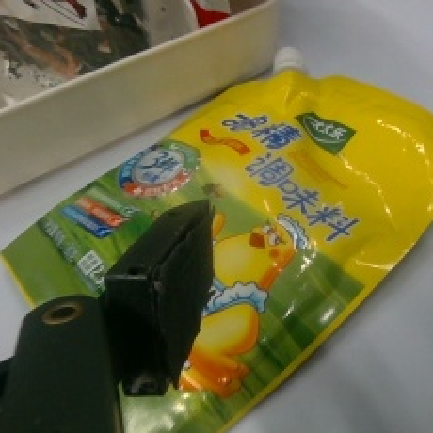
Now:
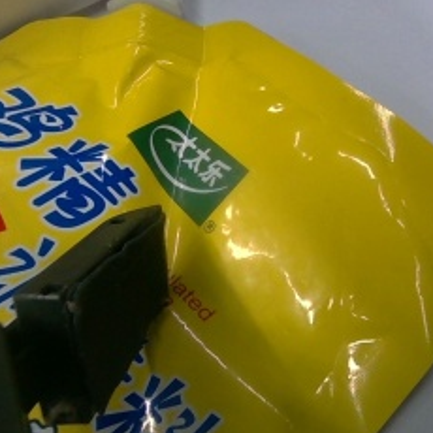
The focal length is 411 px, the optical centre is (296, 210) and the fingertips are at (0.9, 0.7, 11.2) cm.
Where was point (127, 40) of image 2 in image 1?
[283, 85]
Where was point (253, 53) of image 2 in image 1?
[346, 87]
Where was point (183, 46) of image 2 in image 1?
[311, 87]
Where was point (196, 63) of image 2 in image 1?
[318, 94]
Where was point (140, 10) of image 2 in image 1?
[287, 72]
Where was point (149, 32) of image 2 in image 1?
[294, 81]
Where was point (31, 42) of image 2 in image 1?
[237, 93]
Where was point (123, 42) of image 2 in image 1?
[282, 86]
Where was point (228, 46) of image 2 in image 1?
[333, 86]
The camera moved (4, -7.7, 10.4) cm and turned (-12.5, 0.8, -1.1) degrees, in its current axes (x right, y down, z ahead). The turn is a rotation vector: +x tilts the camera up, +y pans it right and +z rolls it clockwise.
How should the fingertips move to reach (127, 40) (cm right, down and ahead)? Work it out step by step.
In image 1: (283, 85)
Lens distortion: small
Corrected for the turn = (283, 85) rotated by (12.5, -0.8, 1.1) degrees = (279, -22)
Parallax in x = 279 - 127 = 152 px
Pixels from centre = 279 - 296 = -17 px
Depth = (focal length × move right - pixels from centre × move ahead) / parallax = (411 × 4 - (-17) × 10.4) / 152 = (1644 - (-176.8)) / 152 = 1820.8 / 152 = 12.0 cm
Right of the camera = (x - centre x) × depth / focal length = (127 - 296) × 12.0 / 411 = -4.9 cm
Down from the camera = (y - centre y) × depth / focal length = (40 - 210) × 12.0 / 411 = -5.0 cm
Offset = (right, down, depth) - fingertips = (-4.9, -5.0, 12.0) - (0.9, 0.7, 11.2) = (-5.8, -5.7, 0.8) cm
Between the fingers? no
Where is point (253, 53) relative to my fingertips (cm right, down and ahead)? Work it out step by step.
In image 1: (346, 87)
Lens distortion: small
Corrected for the turn = (346, 87) rotated by (12.5, -0.8, 1.1) degrees = (348, -18)
Parallax in x = 348 - 253 = 95 px
Pixels from centre = 348 - 296 = 52 px
Depth = (focal length × move right - pixels from centre × move ahead) / parallax = (411 × 4 - 52 × 10.4) / 95 = (1644 - 540.8) / 95 = 1103.2 / 95 = 11.6 cm
Right of the camera = (x - centre x) × depth / focal length = (253 - 296) × 11.6 / 411 = -1.2 cm
Down from the camera = (y - centre y) × depth / focal length = (53 - 210) × 11.6 / 411 = -4.4 cm
Offset = (right, down, depth) - fingertips = (-1.2, -4.4, 11.6) - (0.9, 0.7, 11.2) = (-2.1, -5.1, 0.4) cm
Between the fingers? no
